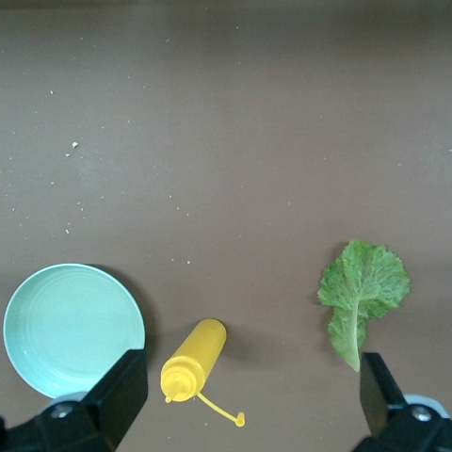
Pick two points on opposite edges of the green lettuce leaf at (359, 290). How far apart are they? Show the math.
Actual size ~ 14.3 cm
Edges: (330, 337), (386, 250)
Size in pixels = sqrt((386 - 330)**2 + (337 - 250)**2) = 103 px
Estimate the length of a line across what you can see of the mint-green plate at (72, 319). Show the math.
Actual size ~ 19.0 cm
Edges: (15, 368), (121, 284)
Size in pixels = sqrt((121 - 15)**2 + (368 - 284)**2) = 135 px
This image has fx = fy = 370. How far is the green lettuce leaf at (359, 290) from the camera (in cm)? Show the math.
Depth = focal length * actual size / size in pixels = 370 * 14.3 / 103 = 51.4 cm
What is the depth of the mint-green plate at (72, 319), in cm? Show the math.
Depth = focal length * actual size / size in pixels = 370 * 19.0 / 135 = 52.1 cm
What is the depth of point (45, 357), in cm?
52.4
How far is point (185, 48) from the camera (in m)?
0.493
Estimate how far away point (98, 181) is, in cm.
50.9
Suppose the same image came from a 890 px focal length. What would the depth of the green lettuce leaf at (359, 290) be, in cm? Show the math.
Depth = focal length * actual size / size in pixels = 890 * 14.3 / 103 = 123.6 cm
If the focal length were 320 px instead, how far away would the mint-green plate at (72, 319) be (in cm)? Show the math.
Depth = focal length * actual size / size in pixels = 320 * 19.0 / 135 = 45.0 cm
